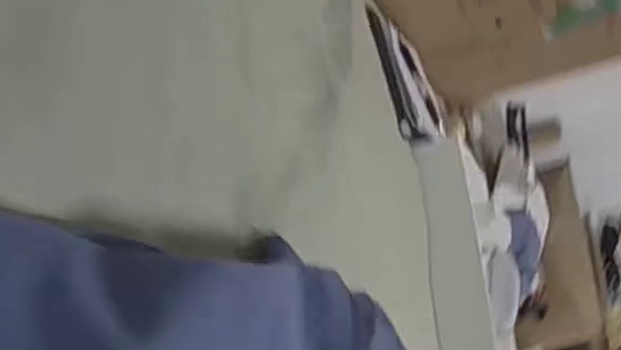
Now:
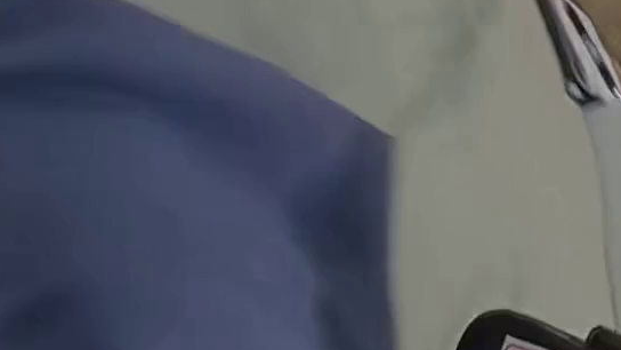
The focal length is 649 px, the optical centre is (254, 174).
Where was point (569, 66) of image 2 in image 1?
[402, 106]
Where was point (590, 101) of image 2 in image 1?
[419, 138]
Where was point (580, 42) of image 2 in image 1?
[411, 80]
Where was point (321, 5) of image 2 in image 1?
[215, 82]
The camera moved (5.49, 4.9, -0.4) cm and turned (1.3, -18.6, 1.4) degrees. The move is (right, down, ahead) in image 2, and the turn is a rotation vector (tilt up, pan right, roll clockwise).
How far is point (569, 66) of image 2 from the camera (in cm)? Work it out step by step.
In image 1: (402, 106)
Lens distortion: too large to triangulate
Depth ≈ 67.6 cm
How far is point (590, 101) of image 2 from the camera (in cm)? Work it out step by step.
In image 1: (419, 138)
Lens distortion: too large to triangulate
Depth ≈ 68.9 cm
